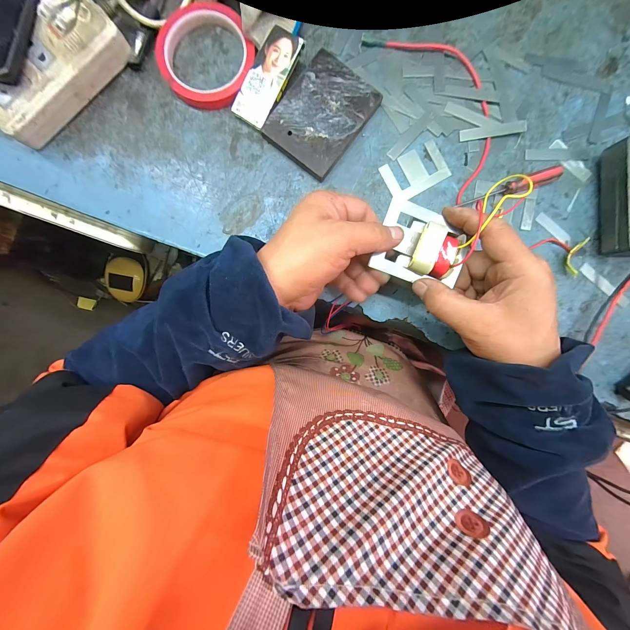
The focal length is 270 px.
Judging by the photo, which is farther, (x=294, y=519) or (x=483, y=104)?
(x=483, y=104)

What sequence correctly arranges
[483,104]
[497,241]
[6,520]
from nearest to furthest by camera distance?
[6,520]
[497,241]
[483,104]

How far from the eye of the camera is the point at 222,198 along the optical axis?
0.295 metres

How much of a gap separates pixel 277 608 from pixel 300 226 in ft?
0.683

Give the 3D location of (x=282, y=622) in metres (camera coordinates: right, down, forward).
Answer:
(-0.013, 0.121, 0.107)

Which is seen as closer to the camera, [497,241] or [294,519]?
[294,519]

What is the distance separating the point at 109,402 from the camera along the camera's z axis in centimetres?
20.7

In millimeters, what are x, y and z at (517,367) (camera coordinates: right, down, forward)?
(156, 41, 211)

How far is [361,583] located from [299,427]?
8.1 cm

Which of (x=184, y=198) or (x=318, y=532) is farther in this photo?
(x=184, y=198)

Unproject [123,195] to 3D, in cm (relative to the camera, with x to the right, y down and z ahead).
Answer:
(-20.8, -13.0, 29.6)

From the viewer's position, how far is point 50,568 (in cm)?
10.4

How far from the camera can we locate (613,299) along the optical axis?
28.3 centimetres

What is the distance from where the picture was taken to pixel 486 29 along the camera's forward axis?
29.0cm

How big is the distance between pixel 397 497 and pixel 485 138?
0.347m

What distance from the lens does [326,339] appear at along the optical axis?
35.8cm

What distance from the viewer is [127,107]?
29.1cm

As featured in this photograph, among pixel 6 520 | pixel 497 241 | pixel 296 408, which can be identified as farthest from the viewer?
pixel 497 241

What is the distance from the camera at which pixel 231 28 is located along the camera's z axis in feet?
0.924

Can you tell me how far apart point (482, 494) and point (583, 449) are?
0.129 metres

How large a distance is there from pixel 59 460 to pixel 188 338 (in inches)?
3.87

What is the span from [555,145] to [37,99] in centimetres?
52.0

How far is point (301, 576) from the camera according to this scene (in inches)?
4.73
